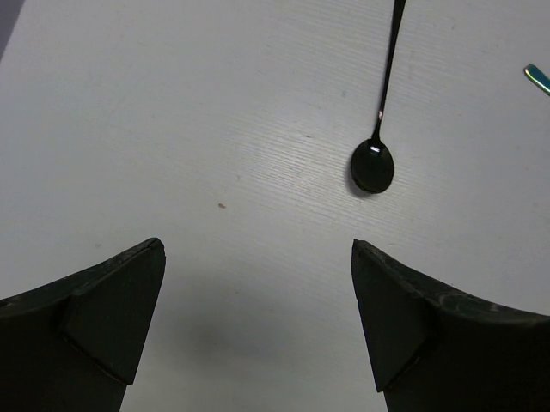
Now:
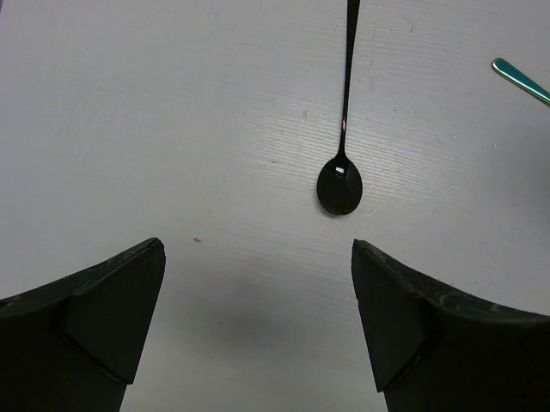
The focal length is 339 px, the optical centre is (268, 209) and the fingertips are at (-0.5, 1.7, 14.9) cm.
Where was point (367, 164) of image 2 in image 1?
[399, 149]
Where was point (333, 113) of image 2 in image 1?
[372, 95]
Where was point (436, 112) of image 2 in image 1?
[468, 107]
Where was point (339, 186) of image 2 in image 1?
[373, 165]
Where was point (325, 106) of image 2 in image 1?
[365, 87]
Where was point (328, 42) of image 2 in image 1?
[373, 29]
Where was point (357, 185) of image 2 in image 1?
[390, 167]
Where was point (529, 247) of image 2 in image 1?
[544, 245]
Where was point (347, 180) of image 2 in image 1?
[382, 159]
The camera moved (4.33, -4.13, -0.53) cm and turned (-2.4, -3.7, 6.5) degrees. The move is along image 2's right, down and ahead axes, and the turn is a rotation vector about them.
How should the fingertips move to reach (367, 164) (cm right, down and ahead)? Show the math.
Same point in image 1: (399, 149)
Lens distortion: small
Without the rotation = (399, 149) rotated by (2.4, 3.7, -6.5) degrees = (417, 116)
Parallax in x = 417 - 367 = 50 px
Pixels from centre = 417 - 268 = 149 px
Depth = (focal length · move right - pixels from centre · move ahead) / parallax = (339 · 4.33 - 149 · (-0.53)) / 50 = (1467.87 - (-78.97)) / 50 = 1546.84 / 50 = 30.9 cm
Right of the camera = (x - centre x) · depth / focal length = (367 - 268) · 30.9 / 339 = 9.0 cm
Down from the camera = (y - centre y) · depth / focal length = (164 - 209) · 30.9 / 339 = -4.1 cm
Offset = (right, down, depth) - fingertips = (9.0, -4.1, 30.9) - (-0.5, 1.7, 14.9) = (9.5, -5.8, 16.0) cm
Between the fingers? no
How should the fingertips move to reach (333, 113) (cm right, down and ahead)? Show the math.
Same point in image 1: (372, 95)
Lens distortion: small
Without the rotation = (372, 95) rotated by (2.4, 3.7, -6.5) degrees = (383, 64)
Parallax in x = 383 - 333 = 50 px
Pixels from centre = 383 - 268 = 115 px
Depth = (focal length · move right - pixels from centre · move ahead) / parallax = (339 · 4.33 - 115 · (-0.53)) / 50 = (1467.87 - (-60.95)) / 50 = 1528.82 / 50 = 30.6 cm
Right of the camera = (x - centre x) · depth / focal length = (333 - 268) · 30.6 / 339 = 5.9 cm
Down from the camera = (y - centre y) · depth / focal length = (113 - 209) · 30.6 / 339 = -8.7 cm
Offset = (right, down, depth) - fingertips = (5.9, -8.7, 30.6) - (-0.5, 1.7, 14.9) = (6.4, -10.4, 15.7) cm
Between the fingers? no
